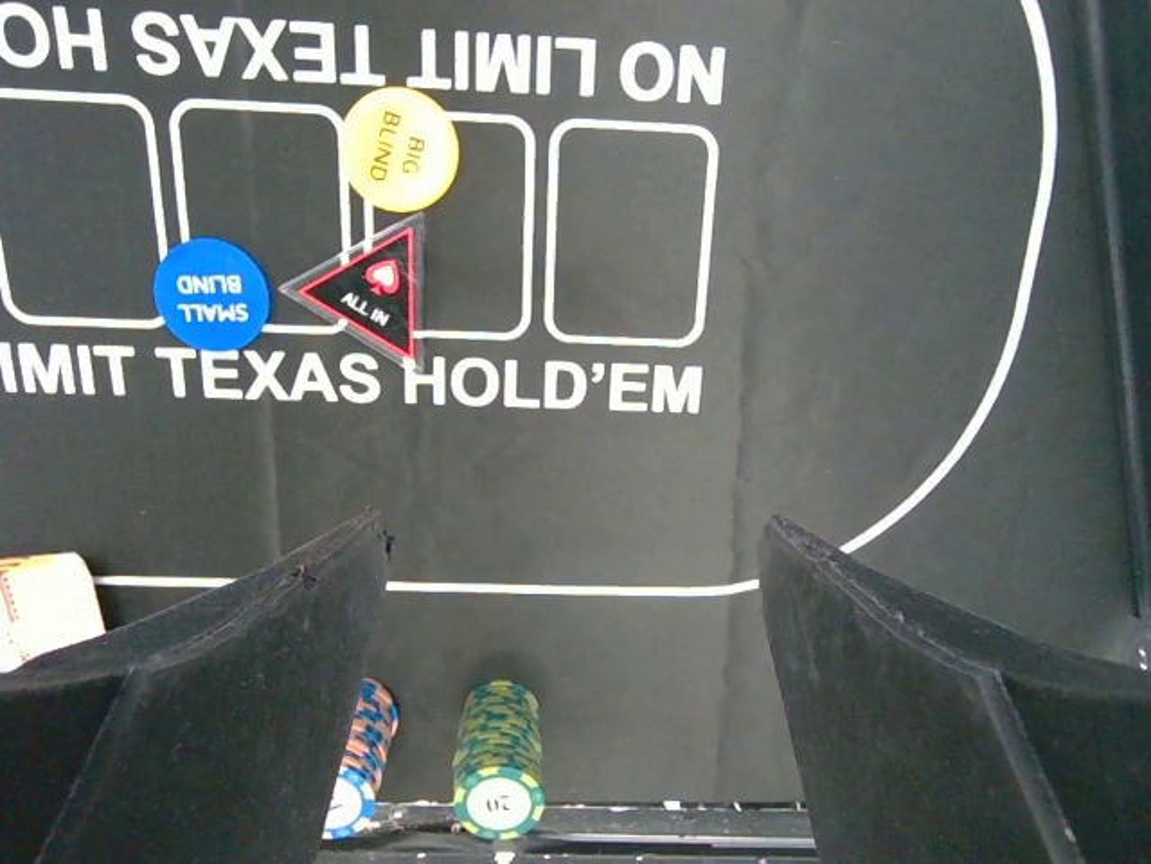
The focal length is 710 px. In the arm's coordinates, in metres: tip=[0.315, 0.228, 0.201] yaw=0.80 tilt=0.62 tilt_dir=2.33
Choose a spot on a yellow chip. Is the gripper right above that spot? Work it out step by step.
Yellow chip: at (401, 143)
Going straight down, the gripper lands at: (560, 385)
Gap right in the image ≈ -0.066 m
Gap up in the image ≈ 0.104 m
Image right, in the arm's axes = (cos(yaw), sin(yaw)) = (cos(0.80), sin(0.80)) = (0.697, 0.717)
Image up, in the arm's axes = (-sin(yaw), cos(yaw)) = (-0.717, 0.697)
Move = gap right * image right + gap up * image up = -0.066 * (0.697, 0.717) + 0.104 * (-0.717, 0.697) = (-0.121, 0.025) m
New position = tip + move = (0.315, 0.228) + (-0.121, 0.025) = (0.194, 0.253) m
Length of the move = sqrt((-0.121)^2 + 0.025^2) = 0.124 m
Lined up (within 0.02 m)? 0.124 >= 0.02, so no
